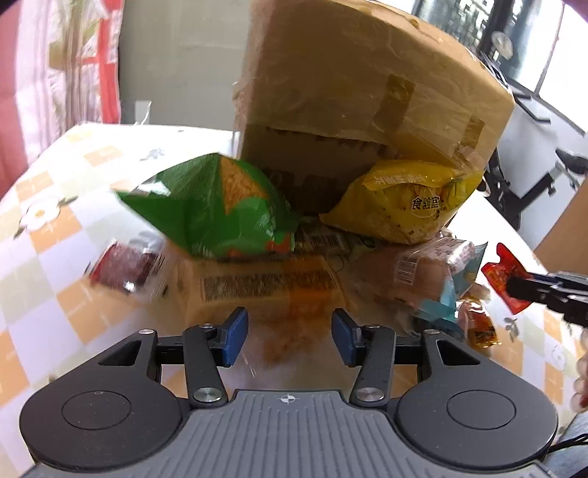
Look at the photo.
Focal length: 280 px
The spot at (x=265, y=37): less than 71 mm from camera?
No
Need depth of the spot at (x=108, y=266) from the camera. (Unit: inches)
7.4 in
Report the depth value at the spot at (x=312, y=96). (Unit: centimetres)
19.6 cm
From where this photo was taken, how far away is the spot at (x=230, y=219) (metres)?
0.167 m
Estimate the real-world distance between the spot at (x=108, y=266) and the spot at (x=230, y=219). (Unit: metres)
0.116 m
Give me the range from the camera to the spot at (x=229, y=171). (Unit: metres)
0.175 m
